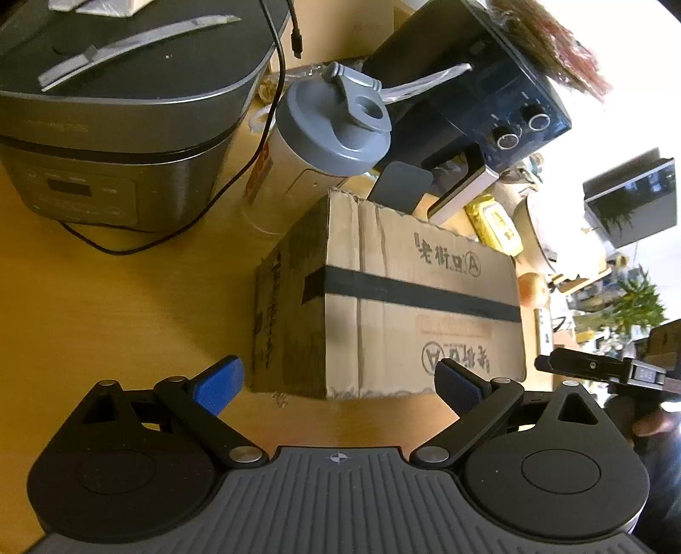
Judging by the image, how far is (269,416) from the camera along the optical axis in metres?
0.289

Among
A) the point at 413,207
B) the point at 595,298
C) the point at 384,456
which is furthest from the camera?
the point at 595,298

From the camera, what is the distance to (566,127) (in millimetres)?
336

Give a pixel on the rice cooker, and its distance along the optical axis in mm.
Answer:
[107, 141], 123 mm

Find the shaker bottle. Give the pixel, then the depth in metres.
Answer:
(324, 141), 0.194 metres

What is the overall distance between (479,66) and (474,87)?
0.030 m

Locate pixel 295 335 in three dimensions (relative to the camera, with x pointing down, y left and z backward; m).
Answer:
(0.030, 0.030, -0.208)

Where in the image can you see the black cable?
[238,171]

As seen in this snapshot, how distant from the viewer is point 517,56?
0.822 feet

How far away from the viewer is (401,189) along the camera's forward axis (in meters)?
0.313

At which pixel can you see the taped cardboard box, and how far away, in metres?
(422, 307), 0.214 metres

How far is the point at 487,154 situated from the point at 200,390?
44.2 cm

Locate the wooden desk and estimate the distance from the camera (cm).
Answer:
(128,320), 24.3 cm

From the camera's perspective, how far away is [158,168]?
16.1 cm

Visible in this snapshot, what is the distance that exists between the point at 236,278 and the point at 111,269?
13.2 centimetres

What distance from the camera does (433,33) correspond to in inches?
12.87

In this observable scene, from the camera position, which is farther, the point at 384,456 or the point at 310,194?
the point at 310,194

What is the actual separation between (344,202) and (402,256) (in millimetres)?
54

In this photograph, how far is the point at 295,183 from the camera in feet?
0.800

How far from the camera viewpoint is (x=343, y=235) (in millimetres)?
196

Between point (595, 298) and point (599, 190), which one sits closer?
point (599, 190)

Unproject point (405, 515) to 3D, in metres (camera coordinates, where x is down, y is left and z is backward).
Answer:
(0.039, -0.011, -0.044)
